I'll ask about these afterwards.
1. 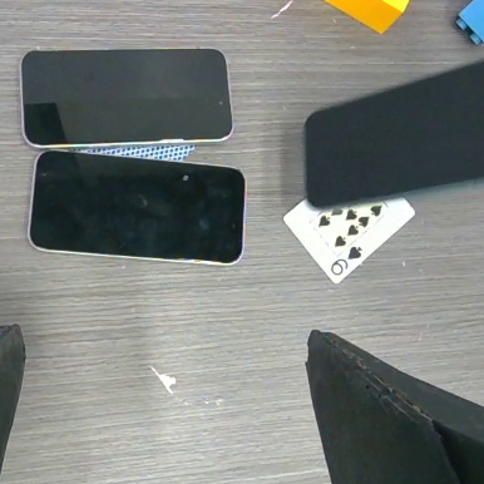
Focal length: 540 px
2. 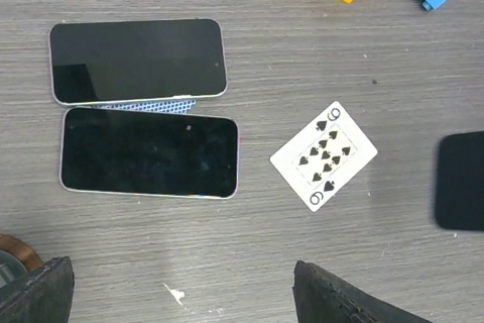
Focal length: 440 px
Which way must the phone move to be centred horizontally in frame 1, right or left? right
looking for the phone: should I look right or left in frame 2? left
